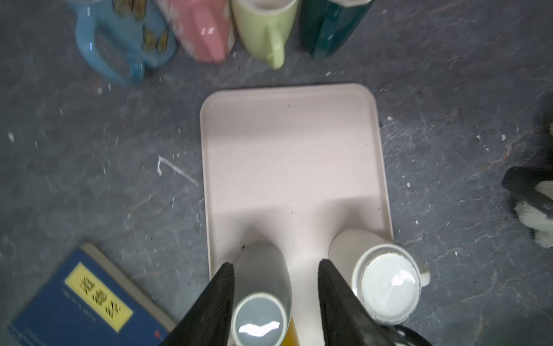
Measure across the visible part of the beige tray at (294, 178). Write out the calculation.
True span ≈ 27.7 cm
Edge pixels: (206, 222), (389, 211)
Span in the image = sqrt((389 - 206)^2 + (222 - 211)^2) = 183 px
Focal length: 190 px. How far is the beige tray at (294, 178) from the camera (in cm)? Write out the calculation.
Distance = focal length * true span / span in the image = 190 * 27.7 / 183 = 28.8 cm
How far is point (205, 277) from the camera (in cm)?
27.4
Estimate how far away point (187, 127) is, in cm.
29.1
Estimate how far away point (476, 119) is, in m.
0.334
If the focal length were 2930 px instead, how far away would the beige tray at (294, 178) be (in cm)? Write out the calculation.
Distance = focal length * true span / span in the image = 2930 * 27.7 / 183 = 443.5 cm
